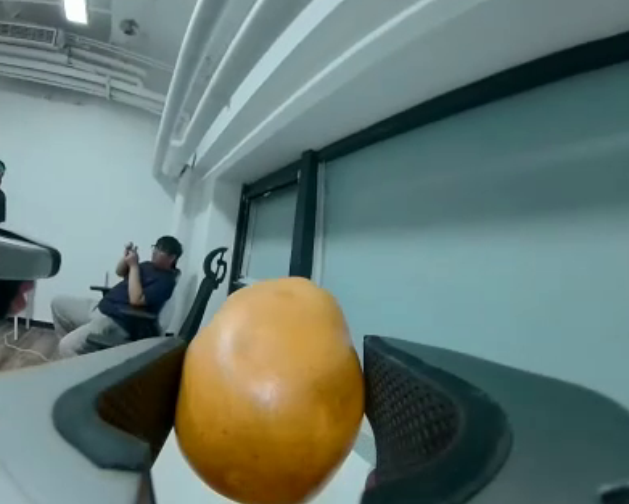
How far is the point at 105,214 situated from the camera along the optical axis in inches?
84.02

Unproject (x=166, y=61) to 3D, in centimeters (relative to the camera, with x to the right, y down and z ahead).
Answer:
(-170.5, -222.8, 201.3)

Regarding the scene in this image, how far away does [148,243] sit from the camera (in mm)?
2480

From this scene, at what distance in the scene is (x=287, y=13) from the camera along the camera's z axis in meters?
0.615

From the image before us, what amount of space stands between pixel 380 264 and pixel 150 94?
2.891 metres

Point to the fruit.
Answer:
(271, 367)

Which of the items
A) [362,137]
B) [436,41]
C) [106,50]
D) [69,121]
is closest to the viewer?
[436,41]

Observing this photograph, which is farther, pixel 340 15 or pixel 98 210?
pixel 98 210

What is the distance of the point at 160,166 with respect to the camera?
7.341ft

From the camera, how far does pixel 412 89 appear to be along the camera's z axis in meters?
0.759

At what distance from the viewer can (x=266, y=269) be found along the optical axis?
178.1 cm

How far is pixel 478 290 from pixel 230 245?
1813 mm

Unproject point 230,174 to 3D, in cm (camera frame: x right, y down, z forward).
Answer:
(-67.5, -62.5, 182.7)

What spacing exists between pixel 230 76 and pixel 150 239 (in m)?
2.306

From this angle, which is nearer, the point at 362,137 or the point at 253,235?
the point at 362,137

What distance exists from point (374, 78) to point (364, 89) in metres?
0.069

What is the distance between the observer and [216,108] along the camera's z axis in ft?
3.968

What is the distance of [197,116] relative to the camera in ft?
4.290
